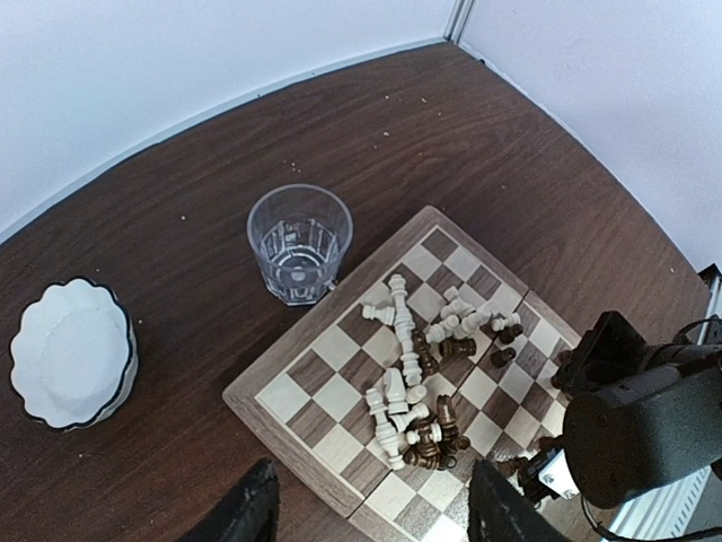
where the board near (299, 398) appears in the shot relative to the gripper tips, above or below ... Above.
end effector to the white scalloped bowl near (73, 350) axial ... 166 mm.
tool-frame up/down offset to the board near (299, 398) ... Down by 122 mm.
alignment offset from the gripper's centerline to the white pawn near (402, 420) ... Right by 22 mm, down by 131 mm.
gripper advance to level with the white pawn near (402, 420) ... 154 mm.
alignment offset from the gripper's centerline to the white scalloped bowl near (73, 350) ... Left by 288 mm, down by 90 mm.
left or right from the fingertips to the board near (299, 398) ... Left.
